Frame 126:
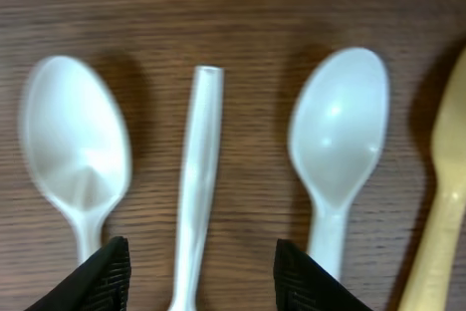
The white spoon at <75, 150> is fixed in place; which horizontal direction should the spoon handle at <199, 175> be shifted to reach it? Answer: Left
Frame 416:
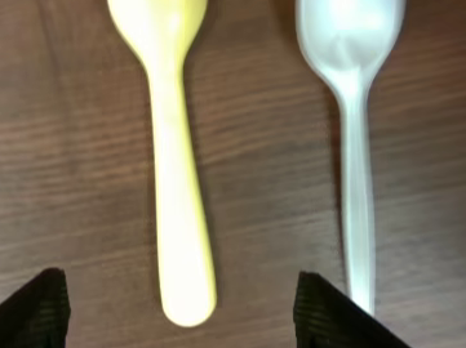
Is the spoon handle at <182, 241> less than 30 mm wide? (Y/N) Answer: Y
